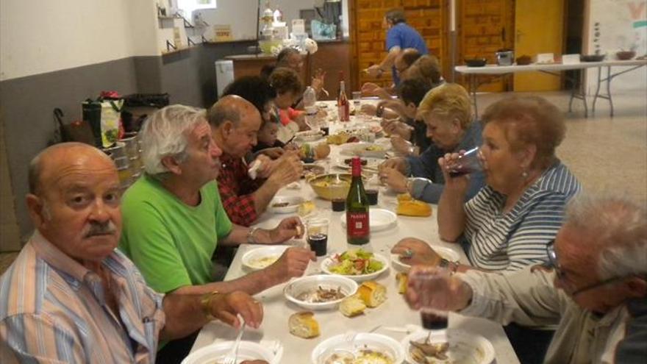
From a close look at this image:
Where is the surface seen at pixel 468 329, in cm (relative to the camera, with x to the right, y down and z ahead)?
(40, 41, 165)

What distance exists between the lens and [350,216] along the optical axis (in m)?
2.32

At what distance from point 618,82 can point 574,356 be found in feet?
34.8

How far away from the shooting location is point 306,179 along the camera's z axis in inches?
131

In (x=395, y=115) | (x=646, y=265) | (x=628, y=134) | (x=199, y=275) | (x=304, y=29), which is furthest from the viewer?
(x=304, y=29)

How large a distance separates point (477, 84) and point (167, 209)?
9.21 meters

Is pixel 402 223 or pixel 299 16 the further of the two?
pixel 299 16

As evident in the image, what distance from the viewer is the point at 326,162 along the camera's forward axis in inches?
149

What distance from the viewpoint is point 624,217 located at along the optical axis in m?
1.24

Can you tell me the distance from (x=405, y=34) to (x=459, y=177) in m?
5.75

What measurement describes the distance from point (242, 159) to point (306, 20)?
7.95 metres

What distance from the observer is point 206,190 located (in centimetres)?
236

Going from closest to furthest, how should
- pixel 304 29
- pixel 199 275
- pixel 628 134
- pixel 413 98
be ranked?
pixel 199 275 < pixel 413 98 < pixel 628 134 < pixel 304 29

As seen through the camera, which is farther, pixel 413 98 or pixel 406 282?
pixel 413 98

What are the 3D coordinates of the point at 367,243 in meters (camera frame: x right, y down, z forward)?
(0.17, 0.24, 2.34)

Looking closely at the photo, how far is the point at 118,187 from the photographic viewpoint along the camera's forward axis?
61.0 inches

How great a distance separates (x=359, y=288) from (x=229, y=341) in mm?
449

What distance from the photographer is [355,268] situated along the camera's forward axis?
204 centimetres

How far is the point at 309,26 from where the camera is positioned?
1062 centimetres

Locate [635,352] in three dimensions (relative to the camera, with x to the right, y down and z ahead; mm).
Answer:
(584, 319, 1126)

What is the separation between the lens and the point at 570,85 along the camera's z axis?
38.0ft

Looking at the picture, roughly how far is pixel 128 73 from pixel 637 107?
304 inches

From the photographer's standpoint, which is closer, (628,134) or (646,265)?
(646,265)
